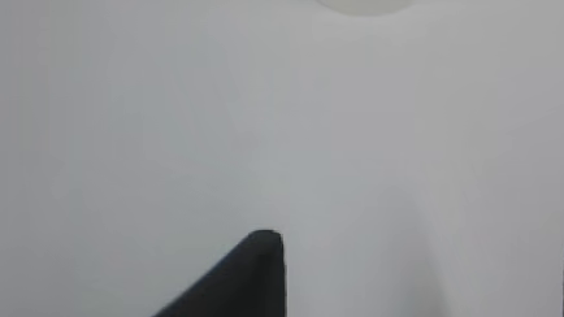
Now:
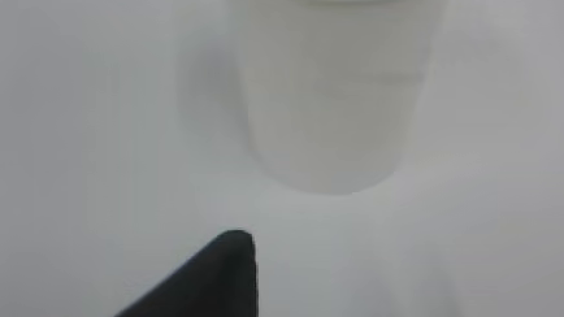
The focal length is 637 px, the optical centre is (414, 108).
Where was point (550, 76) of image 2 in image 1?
out of view
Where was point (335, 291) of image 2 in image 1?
[367, 74]
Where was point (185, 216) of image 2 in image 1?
[258, 24]
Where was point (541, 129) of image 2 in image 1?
out of view
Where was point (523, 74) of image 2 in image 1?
out of view
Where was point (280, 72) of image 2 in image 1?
out of view
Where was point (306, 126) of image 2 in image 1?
out of view
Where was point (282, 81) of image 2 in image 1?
out of view
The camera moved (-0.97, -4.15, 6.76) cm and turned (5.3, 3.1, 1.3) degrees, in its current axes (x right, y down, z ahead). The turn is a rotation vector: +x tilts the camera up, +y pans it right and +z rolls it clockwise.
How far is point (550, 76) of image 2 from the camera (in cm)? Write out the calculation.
Match in image 1: out of view, so can't triangulate
Depth ≈ 27.1 cm
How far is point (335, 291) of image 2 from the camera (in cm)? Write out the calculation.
Match in image 1: (367, 74)
Lens distortion: small
Without the rotation = (367, 74) rotated by (-5.3, -3.1, -1.3) degrees = (332, 134)
Disparity in y = 134 - 291 = -157 px
Pixels from centre = 134 - 108 = 26 px
Depth = (focal length · move down - pixels from centre · move ahead) / disparity = (637 · (-4.15) - 26 · 6.76) / (-157) = (-2643.55 - 175.76) / (-157) = -2819.31 / (-157) = 18.0 cm
